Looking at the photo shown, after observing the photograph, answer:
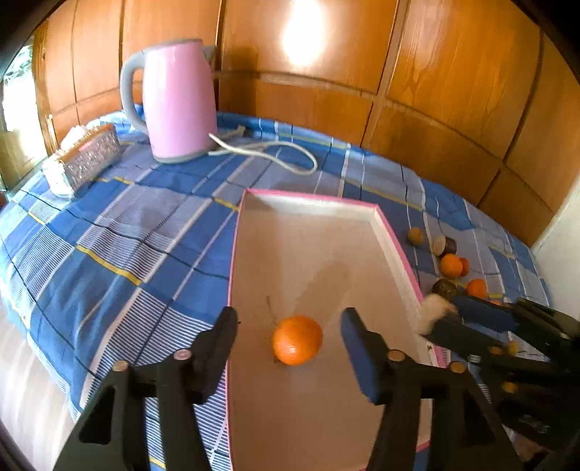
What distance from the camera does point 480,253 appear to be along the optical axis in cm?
31.5

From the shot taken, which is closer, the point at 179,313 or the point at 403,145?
the point at 179,313

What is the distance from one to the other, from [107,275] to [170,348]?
0.121 meters

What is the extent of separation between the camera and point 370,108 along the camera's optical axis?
15.48 inches

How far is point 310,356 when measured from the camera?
14.7 cm

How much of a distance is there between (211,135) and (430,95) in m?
0.462

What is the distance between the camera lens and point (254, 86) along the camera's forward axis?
1.331 feet

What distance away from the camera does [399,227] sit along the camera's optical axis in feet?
1.073

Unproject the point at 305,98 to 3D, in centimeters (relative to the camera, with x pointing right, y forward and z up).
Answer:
(3.8, 41.0, 34.4)

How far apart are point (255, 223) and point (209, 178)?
0.439ft

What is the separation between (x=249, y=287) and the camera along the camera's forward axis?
21.2cm

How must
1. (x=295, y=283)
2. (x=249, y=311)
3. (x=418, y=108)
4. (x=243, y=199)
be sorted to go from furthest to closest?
1. (x=418, y=108)
2. (x=243, y=199)
3. (x=295, y=283)
4. (x=249, y=311)

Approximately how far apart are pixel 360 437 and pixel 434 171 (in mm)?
564

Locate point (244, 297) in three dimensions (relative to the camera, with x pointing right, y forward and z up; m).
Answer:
(-0.041, 0.203, -0.042)

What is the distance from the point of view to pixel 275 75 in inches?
15.03

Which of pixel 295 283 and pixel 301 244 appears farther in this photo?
pixel 301 244

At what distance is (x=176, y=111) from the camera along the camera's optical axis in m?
0.292

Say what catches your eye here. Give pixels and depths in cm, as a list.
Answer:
- round orange (297, 340): 14.5 cm
